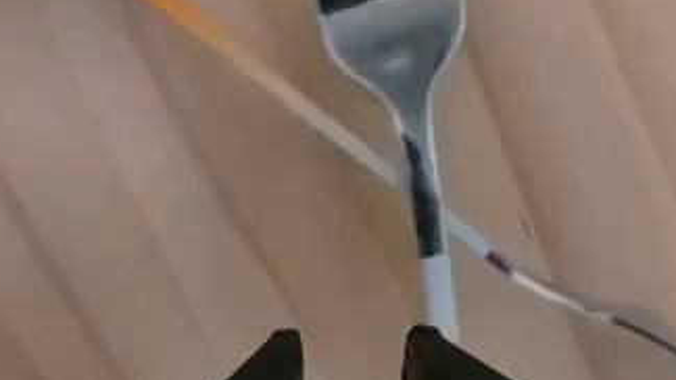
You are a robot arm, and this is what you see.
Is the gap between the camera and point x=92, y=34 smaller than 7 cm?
Nope
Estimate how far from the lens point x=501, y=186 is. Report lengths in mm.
Close to 140 mm.
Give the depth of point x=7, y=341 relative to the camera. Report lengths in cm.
The depth is 13.5 cm.
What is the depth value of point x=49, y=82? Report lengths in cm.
It's about 13.1 cm away.
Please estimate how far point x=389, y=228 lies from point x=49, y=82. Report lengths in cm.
That's roughly 7.3 cm.
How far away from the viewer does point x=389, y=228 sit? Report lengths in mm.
The camera is 140 mm from point x=389, y=228.
